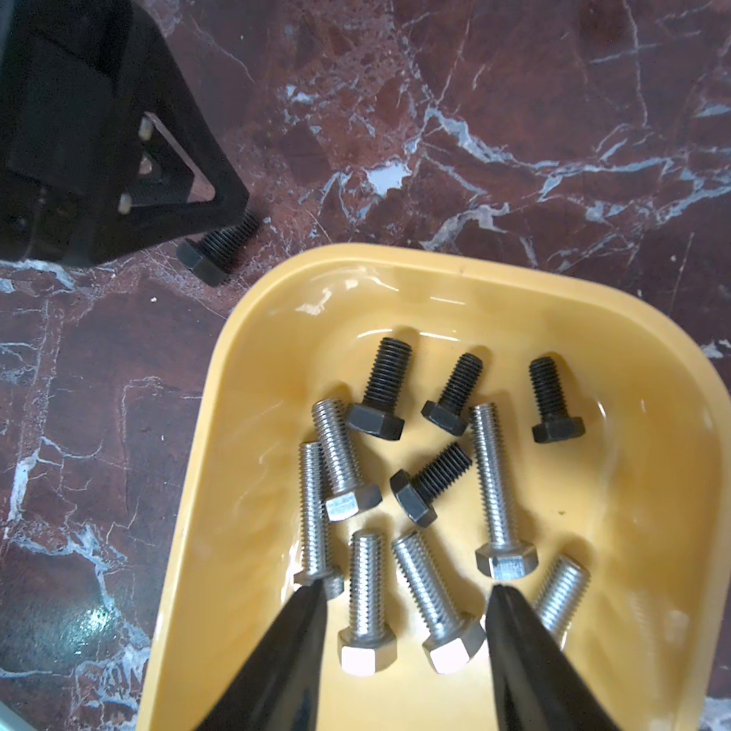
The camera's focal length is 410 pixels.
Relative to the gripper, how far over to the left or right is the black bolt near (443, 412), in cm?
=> right 1.6 cm
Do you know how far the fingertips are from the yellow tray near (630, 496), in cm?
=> about 10.6 cm
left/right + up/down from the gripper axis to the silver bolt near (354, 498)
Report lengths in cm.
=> left 2.2 cm / down 3.5 cm
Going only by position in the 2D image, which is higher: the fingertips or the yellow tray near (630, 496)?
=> the yellow tray near (630, 496)
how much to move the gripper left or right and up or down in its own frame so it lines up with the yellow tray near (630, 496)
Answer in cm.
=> right 8.6 cm / down 2.3 cm
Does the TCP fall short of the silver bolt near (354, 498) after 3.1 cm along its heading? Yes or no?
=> yes
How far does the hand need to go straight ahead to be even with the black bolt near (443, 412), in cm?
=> about 8.5 cm
